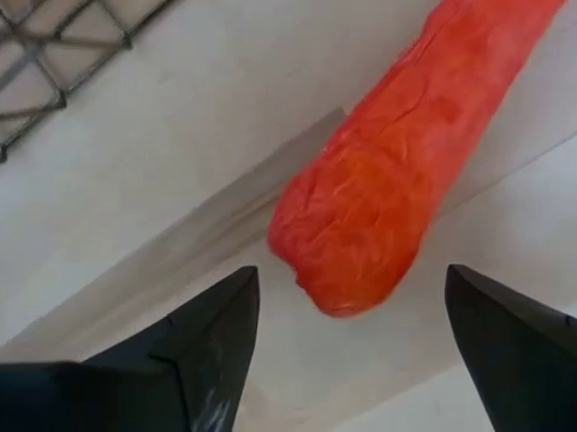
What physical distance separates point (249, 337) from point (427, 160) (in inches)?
2.32

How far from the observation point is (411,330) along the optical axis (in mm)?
123

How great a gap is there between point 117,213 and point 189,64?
55 mm

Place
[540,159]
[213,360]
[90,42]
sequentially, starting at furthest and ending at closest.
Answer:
[90,42] → [540,159] → [213,360]

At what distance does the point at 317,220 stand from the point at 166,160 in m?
0.069

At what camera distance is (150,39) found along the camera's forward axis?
0.123 m

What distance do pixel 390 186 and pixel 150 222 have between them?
0.086m

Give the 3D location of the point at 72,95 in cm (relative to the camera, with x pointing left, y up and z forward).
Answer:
(7.0, 3.9, 13.1)

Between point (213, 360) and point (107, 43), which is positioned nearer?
point (213, 360)

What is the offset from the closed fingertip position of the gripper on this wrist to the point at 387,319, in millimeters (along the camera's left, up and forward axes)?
(-14, -14, 16)

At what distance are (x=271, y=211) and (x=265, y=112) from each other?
31 millimetres

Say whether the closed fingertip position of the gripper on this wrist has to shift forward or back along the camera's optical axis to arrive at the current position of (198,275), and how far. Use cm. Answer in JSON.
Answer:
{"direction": "forward", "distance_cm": 2.6}

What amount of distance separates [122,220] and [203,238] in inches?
1.15

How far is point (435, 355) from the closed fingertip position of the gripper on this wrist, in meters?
0.042

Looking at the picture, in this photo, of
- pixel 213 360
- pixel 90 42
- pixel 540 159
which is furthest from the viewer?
pixel 90 42

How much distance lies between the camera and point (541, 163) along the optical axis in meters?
0.107

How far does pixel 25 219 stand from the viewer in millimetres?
143

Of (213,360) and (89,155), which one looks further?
(89,155)

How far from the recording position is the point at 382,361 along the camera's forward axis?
0.127 metres

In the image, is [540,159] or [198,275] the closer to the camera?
[540,159]

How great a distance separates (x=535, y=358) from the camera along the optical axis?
0.065m

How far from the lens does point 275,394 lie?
0.446 feet

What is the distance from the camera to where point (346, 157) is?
3.15 inches

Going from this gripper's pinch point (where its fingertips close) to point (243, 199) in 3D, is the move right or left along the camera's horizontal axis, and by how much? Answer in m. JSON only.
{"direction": "left", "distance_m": 0.033}

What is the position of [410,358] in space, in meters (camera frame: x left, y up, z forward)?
(-0.040, -0.047, 0.125)

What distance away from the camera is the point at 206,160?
0.126 metres

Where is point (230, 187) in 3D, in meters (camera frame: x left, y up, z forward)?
(0.018, 0.009, 0.126)
